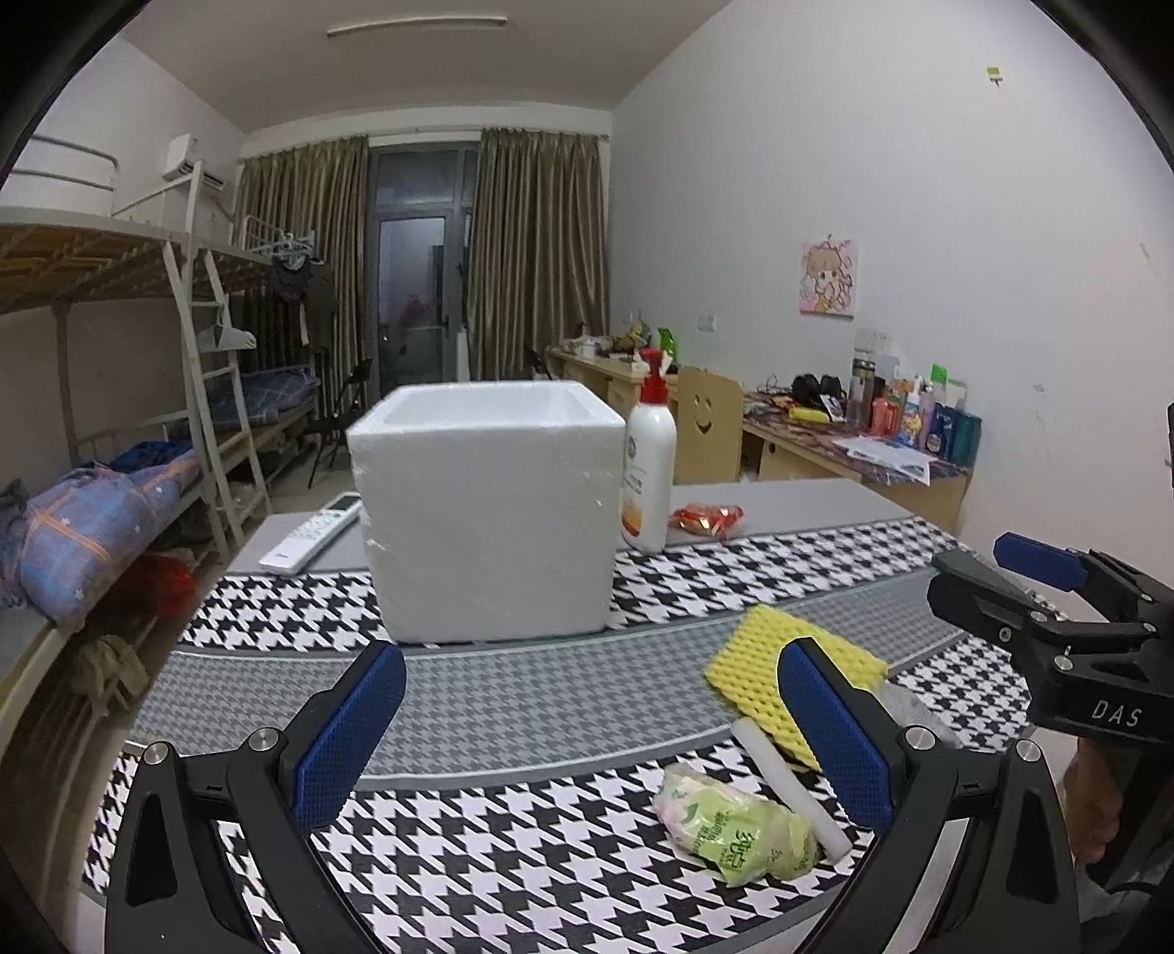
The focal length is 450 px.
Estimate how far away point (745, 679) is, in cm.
25.2
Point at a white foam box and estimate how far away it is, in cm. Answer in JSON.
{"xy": [491, 488], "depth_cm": 26.0}
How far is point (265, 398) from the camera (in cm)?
240.6
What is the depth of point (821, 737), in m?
0.081
